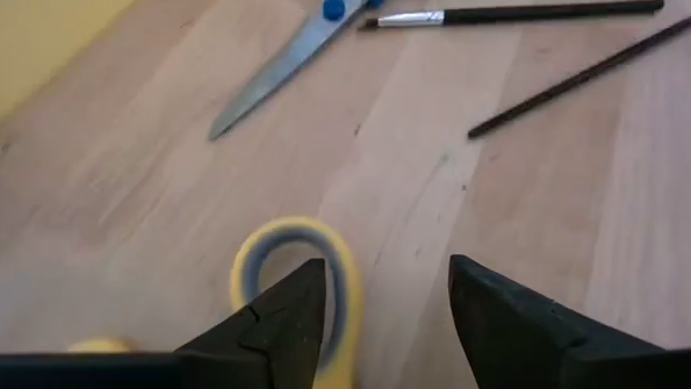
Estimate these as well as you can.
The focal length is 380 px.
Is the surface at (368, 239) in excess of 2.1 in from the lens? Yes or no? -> yes
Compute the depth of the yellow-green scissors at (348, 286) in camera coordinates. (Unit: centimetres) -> That's 11.7 cm.
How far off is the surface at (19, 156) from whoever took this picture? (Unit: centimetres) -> Close to 14.3 cm.
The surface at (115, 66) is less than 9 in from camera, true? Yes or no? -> yes
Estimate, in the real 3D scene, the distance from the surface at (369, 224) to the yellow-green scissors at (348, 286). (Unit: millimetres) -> I'd say 23 mm.
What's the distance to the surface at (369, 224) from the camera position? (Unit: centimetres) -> The depth is 12.9 cm.
